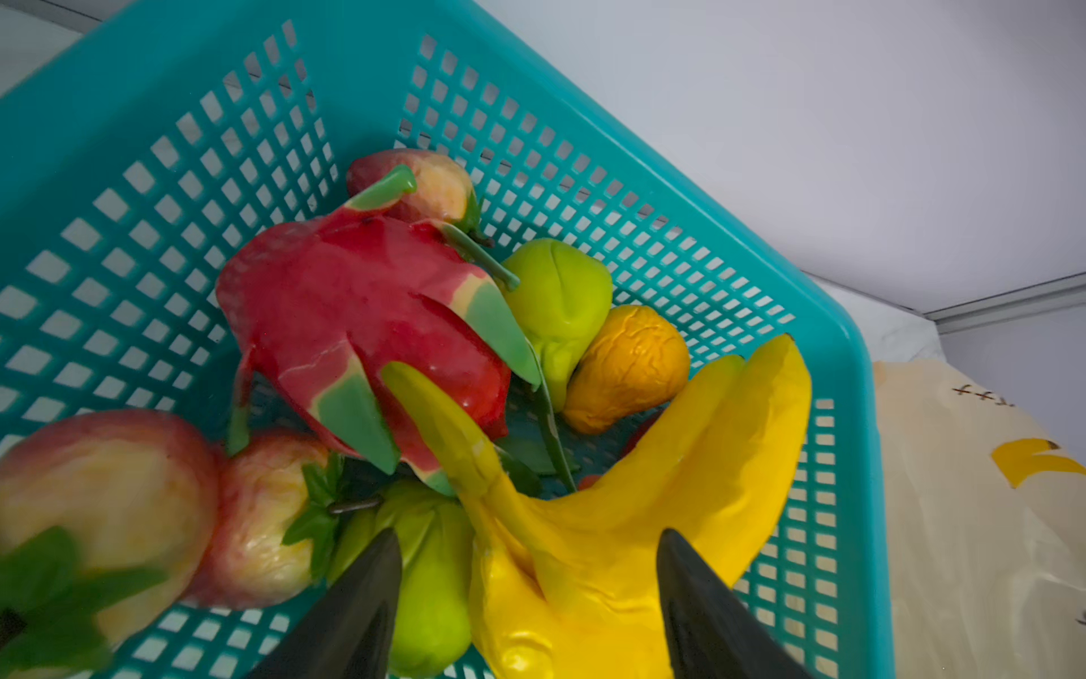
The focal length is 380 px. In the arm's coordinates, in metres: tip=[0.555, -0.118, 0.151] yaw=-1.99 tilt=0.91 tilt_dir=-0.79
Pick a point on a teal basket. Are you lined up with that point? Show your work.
Teal basket: at (190, 133)
Spot straight below the gripper: (483, 539)
Error right in the picture ≈ -0.107 m
Error up in the picture ≈ 0.121 m
Picture right, in the arm's axes = (cos(yaw), sin(yaw)) = (cos(-1.99), sin(-1.99)) = (-0.407, -0.913)
Picture up, in the arm's axes = (-sin(yaw), cos(yaw)) = (0.913, -0.407)
Move = error right × picture right + error up × picture up = -0.107 × (-0.407, -0.913) + 0.121 × (0.913, -0.407) = (0.154, 0.048) m
Goal = tip + move = (0.555, -0.118) + (0.154, 0.048) = (0.709, -0.070) m
Length of the move = √(0.154² + 0.048²) = 0.161 m
Lined up (within 0.02 m)? 0.161 ≥ 0.02, so no
